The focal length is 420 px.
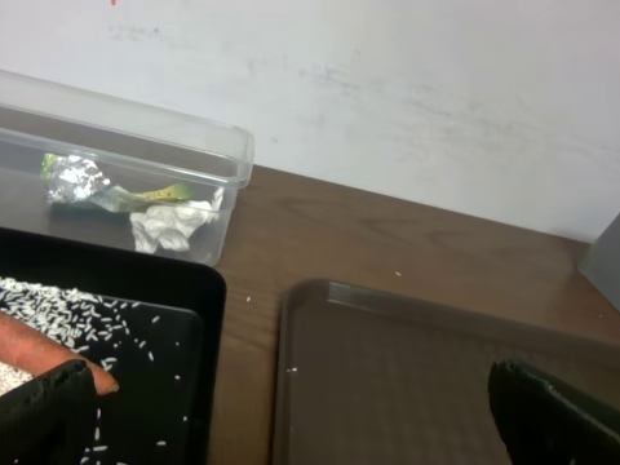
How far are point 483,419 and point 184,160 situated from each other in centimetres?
36.2

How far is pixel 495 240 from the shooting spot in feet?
2.034

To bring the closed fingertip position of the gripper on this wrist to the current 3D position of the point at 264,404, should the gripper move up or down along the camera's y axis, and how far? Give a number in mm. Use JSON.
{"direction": "down", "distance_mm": 83}

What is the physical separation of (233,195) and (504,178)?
476 mm

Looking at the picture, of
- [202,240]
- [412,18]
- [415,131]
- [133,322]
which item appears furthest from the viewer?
[415,131]

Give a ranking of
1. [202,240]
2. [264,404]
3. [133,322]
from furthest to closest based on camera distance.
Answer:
[202,240], [133,322], [264,404]

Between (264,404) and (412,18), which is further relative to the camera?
(412,18)

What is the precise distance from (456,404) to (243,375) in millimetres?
168

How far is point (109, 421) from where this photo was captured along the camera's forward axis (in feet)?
0.777

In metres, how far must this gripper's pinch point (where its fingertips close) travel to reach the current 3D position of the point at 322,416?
0.211

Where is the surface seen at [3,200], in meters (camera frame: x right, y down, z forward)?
(-0.245, -0.025, 0.321)

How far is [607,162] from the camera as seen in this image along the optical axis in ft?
2.117

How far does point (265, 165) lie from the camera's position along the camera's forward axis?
0.615 metres

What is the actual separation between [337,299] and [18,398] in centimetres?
33.5

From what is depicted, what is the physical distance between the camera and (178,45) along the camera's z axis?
526 mm

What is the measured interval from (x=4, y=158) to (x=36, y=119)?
0.147 m

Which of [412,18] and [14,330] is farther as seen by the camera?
[412,18]

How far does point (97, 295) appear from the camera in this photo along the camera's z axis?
0.314 m

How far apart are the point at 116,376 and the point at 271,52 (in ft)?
1.417

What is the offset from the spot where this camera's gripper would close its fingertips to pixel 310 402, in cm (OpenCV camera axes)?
(0.5, 8.4, 19.7)

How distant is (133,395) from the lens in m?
0.255

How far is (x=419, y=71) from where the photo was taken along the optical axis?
0.562 m

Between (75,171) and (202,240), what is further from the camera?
(202,240)

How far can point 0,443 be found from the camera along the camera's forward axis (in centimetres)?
6.7

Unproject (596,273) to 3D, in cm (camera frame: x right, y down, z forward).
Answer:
(39.3, 5.6, 59.0)

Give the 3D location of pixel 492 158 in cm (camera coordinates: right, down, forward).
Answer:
(26.9, -11.0, 63.1)

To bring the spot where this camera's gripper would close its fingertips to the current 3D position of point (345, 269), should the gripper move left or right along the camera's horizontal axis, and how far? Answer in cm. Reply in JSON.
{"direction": "right", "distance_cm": 4.2}
